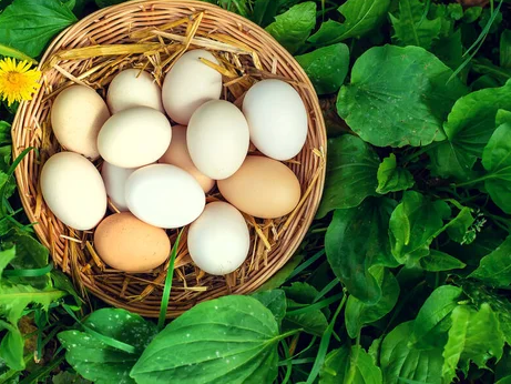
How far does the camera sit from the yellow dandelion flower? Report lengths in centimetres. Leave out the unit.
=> 72.5
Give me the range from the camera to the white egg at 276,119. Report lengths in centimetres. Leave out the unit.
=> 73.7
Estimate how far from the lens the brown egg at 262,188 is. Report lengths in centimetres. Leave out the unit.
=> 74.5
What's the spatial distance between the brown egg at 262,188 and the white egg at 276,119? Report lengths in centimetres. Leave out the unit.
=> 5.2
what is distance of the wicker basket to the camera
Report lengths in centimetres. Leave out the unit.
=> 78.0
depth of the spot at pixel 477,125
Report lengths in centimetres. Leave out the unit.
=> 73.9
